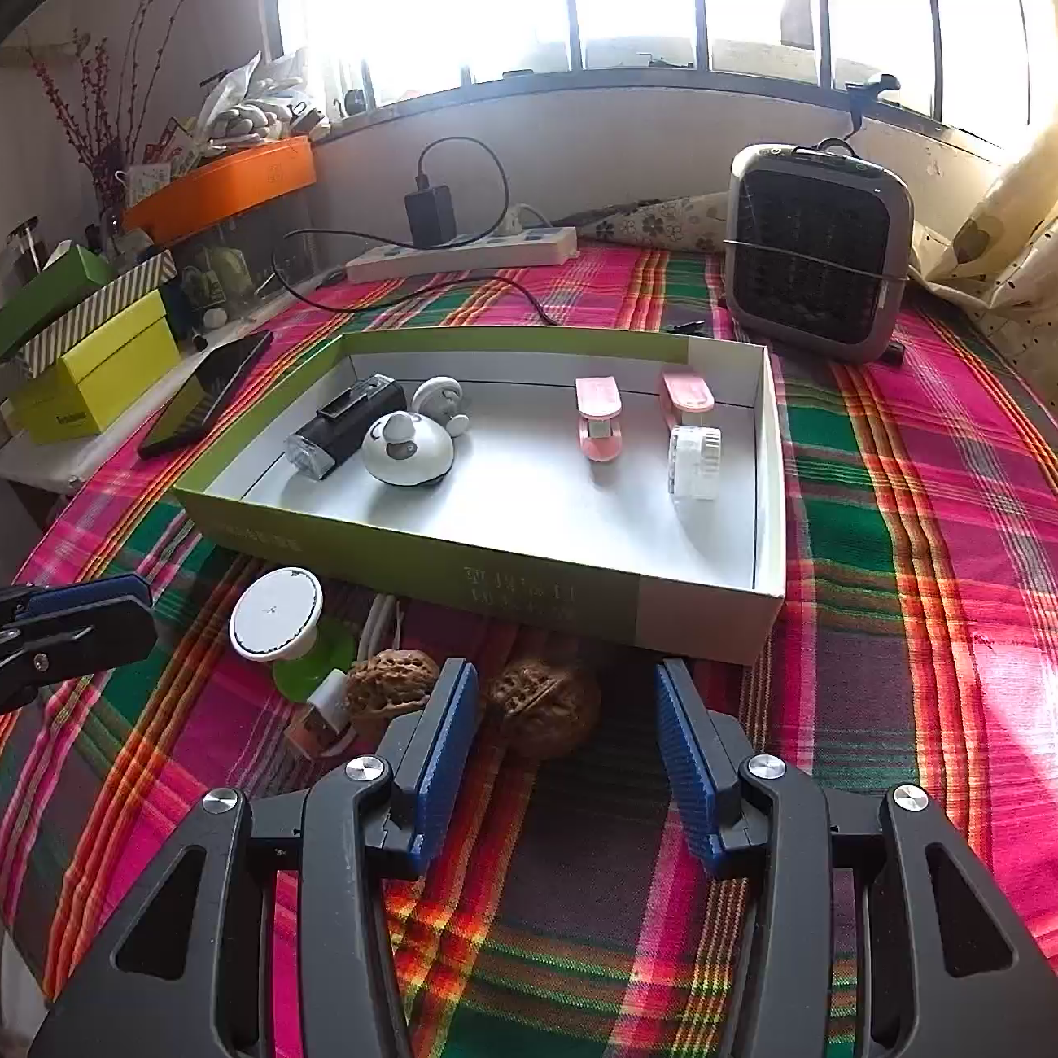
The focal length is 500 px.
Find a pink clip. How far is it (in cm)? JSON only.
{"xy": [596, 395], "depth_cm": 20.5}
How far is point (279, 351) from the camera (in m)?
0.36
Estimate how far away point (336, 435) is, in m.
0.22
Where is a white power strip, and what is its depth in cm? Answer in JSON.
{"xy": [529, 247], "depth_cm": 42.4}
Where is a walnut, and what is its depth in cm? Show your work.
Pixel: (543, 706)
Endpoints: (502, 733), (590, 674)
Apparent size = √((590 − 502)² + (733 − 674)²) = 106 px
Actual size ≈ 2.7 cm
Distance = focal length × actual size / apparent size = 500 × 2.7 / 106 = 12.7 cm
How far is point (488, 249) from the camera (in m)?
0.43
